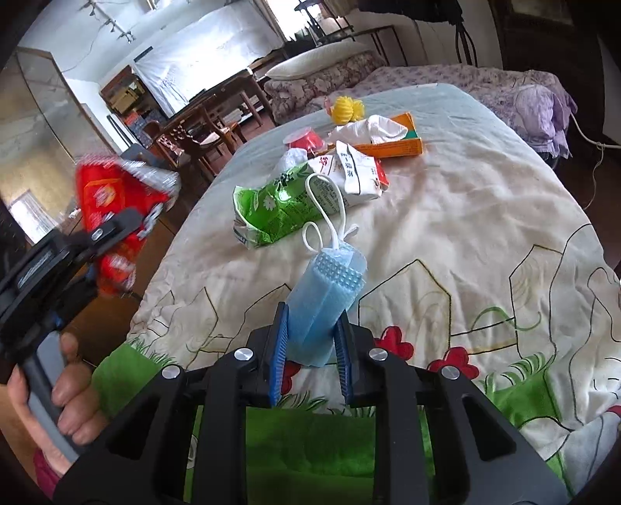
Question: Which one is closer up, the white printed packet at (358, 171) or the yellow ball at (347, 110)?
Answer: white printed packet

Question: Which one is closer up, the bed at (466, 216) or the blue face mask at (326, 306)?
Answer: blue face mask

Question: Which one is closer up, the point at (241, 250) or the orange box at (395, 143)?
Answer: orange box at (395, 143)

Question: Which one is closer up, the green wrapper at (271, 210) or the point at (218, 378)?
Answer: point at (218, 378)

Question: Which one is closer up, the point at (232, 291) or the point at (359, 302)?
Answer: point at (359, 302)

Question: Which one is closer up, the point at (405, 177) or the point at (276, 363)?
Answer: point at (276, 363)

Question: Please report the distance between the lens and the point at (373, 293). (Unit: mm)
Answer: 134

